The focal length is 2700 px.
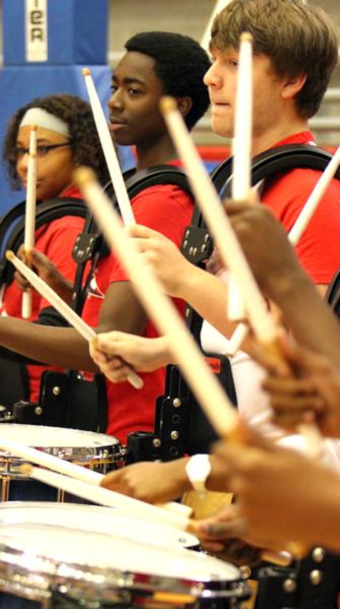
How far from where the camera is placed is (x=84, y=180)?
2.10 m

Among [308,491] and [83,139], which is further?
[83,139]

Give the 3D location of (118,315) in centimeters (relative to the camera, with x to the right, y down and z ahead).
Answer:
(-10, 2, 527)

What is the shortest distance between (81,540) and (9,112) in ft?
19.7

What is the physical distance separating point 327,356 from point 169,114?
0.34 m

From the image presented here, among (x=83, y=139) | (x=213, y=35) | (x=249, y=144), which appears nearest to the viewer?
(x=249, y=144)

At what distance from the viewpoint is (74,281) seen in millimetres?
6320

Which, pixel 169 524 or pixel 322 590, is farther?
pixel 322 590

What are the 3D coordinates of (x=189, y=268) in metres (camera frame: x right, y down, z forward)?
(0.03, -0.05, 3.75)

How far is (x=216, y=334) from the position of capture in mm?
4641

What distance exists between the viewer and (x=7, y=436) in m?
4.63

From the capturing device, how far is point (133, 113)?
6.28 m

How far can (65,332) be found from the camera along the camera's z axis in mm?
5551

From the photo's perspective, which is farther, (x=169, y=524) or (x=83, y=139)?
(x=83, y=139)

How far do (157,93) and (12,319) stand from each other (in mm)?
843

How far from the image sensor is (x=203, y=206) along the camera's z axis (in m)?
2.19

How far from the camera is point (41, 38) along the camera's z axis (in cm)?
910

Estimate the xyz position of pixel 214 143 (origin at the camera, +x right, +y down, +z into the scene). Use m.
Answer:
(0.24, -0.89, 14.98)

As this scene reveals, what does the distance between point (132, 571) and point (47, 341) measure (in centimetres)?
258

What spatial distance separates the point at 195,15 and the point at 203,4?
0.28ft

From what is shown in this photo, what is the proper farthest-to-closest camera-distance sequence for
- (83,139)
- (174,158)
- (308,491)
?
1. (83,139)
2. (174,158)
3. (308,491)

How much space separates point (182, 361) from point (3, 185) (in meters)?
7.24

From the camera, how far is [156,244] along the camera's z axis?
11.9 feet
